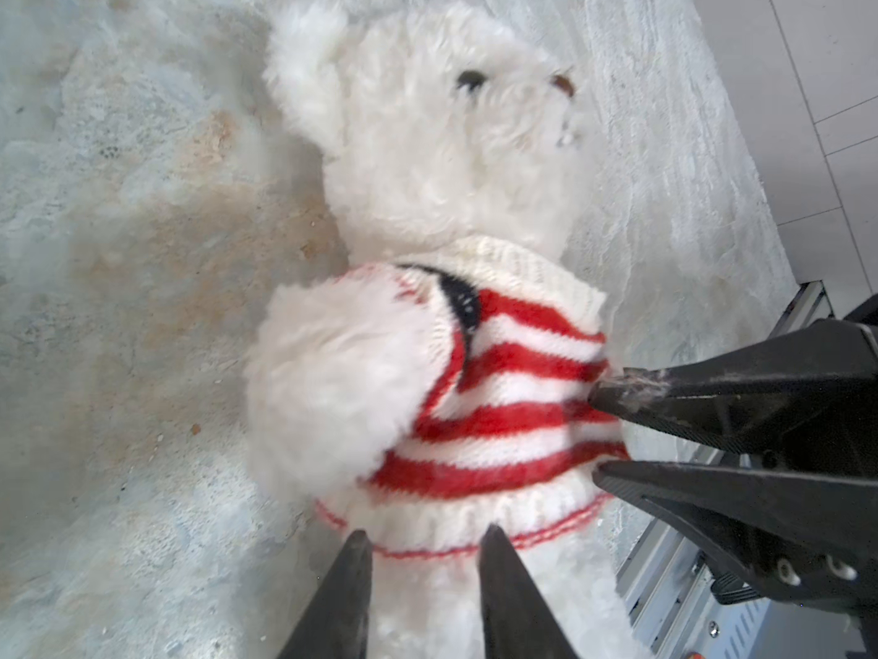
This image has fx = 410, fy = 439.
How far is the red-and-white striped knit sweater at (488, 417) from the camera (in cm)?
11.9
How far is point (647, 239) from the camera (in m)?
0.35
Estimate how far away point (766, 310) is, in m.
0.45
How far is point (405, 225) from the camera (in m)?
0.15
